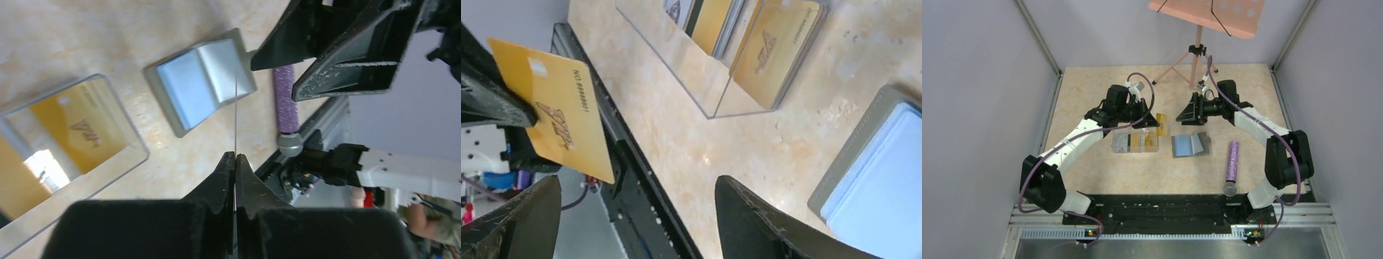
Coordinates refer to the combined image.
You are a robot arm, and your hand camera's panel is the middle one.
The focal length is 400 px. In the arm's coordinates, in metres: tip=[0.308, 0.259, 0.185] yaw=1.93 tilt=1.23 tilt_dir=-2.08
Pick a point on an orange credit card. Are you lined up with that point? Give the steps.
Orange credit card: at (553, 113)
Where the gripper would land if lowered straight down: (881, 155)
Error right in the picture ≈ -0.062 m
Error up in the picture ≈ 0.024 m
Picture right, in the arm's axes = (cos(yaw), sin(yaw)) = (cos(1.93), sin(1.93)) = (-0.352, 0.936)
Picture up, in the arm's axes = (-sin(yaw), cos(yaw)) = (-0.936, -0.352)
Move = error right × picture right + error up × picture up = -0.062 × (-0.352, 0.936) + 0.024 × (-0.936, -0.352) = (-0.001, -0.066) m
Target = tip + move = (0.308, 0.259) + (-0.001, -0.066) = (0.307, 0.193) m
Length of the move = √((-0.001)² + (-0.066)²) = 0.066 m
Lined up (within 0.02 m)? 0.066 ≥ 0.02, so no
